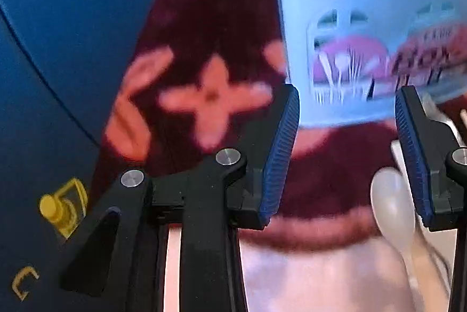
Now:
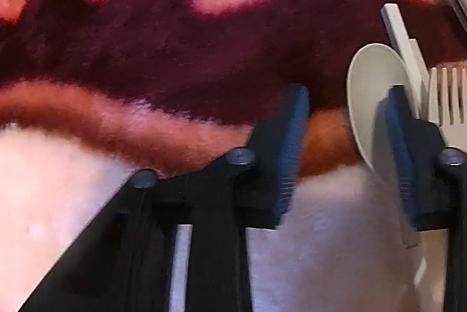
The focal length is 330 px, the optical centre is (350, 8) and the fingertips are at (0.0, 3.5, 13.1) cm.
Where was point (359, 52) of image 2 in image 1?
[376, 173]
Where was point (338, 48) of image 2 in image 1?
[364, 171]
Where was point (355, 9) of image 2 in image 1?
[374, 146]
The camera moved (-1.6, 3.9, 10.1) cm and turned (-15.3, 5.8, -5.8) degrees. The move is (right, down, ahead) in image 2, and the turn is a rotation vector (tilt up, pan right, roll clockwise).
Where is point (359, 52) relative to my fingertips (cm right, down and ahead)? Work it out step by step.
In image 1: (376, 173)
Lens distortion: too large to triangulate
Estimated depth ≈ 13.4 cm
Right of the camera = (x - centre x) * depth / focal length = (359 - 350) * 13.4 / 330 = 0.4 cm
Down from the camera = (y - centre y) * depth / focal length = (52 - 8) * 13.4 / 330 = 1.8 cm
Offset = (right, down, depth) - fingertips = (0.4, 1.8, 13.4) - (0.0, 3.5, 13.1) = (0.4, -1.7, 0.3) cm
Between the fingers? maybe
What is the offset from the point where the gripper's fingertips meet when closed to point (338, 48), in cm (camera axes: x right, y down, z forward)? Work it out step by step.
In image 1: (364, 171)
Lens distortion: too large to triangulate
Estimated depth ≈ 14.2 cm
Right of the camera = (x - centre x) * depth / focal length = (338 - 350) * 14.2 / 330 = -0.5 cm
Down from the camera = (y - centre y) * depth / focal length = (48 - 8) * 14.2 / 330 = 1.7 cm
Offset = (right, down, depth) - fingertips = (-0.5, 1.7, 14.2) - (0.0, 3.5, 13.1) = (-0.5, -1.8, 1.1) cm
Between the fingers? no
